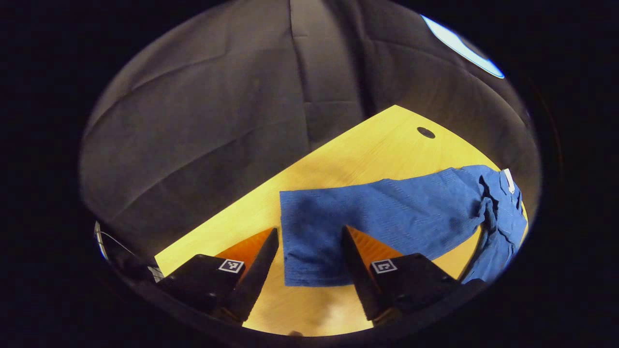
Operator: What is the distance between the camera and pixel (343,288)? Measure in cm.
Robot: 10.7cm, roughly.
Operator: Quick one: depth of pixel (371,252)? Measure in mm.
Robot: I'd estimate 91mm.
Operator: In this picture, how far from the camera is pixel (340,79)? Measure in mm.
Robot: Looks like 429mm.
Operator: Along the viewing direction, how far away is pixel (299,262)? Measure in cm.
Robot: 12.9cm from the camera.
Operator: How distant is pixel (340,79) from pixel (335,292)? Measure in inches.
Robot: Around 23.9in, point to point.
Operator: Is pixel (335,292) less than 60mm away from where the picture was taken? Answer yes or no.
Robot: No.
